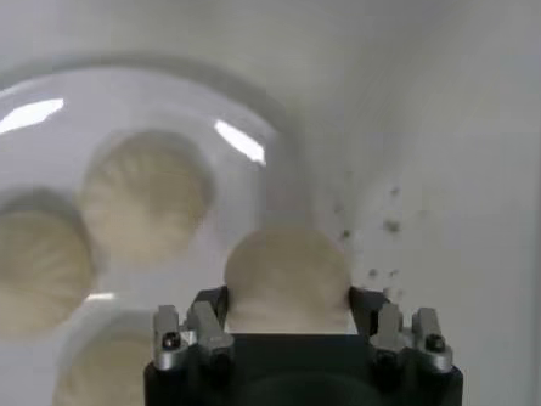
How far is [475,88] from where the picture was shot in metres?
0.382

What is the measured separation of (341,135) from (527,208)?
19.7 centimetres

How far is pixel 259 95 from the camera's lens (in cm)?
34.6

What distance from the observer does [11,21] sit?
0.302 m

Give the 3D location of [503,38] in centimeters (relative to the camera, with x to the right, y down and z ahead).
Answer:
(22.2, -15.7, 37.5)

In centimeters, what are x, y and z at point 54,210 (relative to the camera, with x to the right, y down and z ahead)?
(-16.4, 0.6, 30.0)

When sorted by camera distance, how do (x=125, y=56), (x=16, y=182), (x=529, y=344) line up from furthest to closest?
(x=529, y=344) → (x=125, y=56) → (x=16, y=182)

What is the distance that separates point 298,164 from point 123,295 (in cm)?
18.1

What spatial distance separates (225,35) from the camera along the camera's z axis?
340mm

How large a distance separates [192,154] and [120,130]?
0.057 meters

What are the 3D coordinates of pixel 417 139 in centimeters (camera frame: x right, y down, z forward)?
(14.2, -6.2, 38.3)

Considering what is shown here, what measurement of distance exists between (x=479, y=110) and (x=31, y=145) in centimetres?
39.2

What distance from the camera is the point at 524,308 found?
0.365 m

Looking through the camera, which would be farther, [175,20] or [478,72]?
[478,72]

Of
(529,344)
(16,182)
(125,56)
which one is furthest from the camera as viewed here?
(529,344)

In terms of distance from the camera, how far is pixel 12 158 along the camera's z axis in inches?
11.15

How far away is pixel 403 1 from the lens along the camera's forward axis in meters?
0.373

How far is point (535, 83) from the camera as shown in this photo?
38.2 cm

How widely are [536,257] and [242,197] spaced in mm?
273

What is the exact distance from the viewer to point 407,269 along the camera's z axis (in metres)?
0.376

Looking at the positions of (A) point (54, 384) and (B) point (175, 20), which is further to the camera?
(B) point (175, 20)

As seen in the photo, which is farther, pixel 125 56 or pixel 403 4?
pixel 403 4

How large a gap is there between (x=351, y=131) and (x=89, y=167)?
0.741 ft
